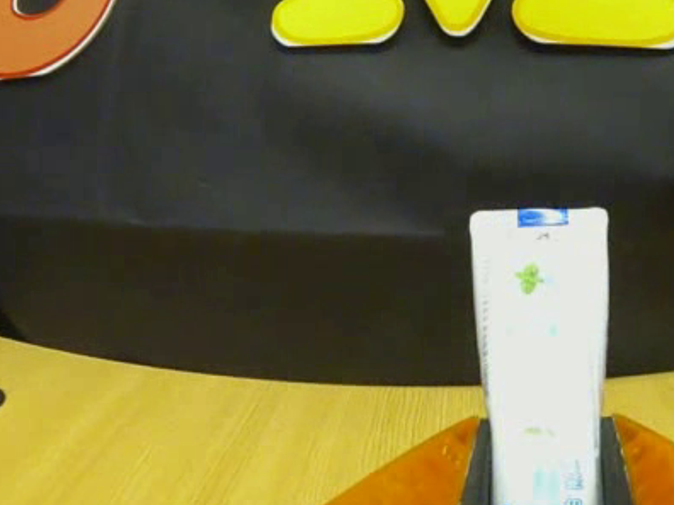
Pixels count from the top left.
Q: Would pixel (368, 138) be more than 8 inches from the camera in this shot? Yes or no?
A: yes
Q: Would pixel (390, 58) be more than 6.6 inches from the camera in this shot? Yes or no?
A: yes
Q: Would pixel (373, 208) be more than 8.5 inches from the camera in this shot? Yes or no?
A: yes
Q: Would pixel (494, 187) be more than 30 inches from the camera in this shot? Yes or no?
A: no
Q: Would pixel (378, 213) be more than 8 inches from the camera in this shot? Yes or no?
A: yes
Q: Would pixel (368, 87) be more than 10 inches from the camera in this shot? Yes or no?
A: yes
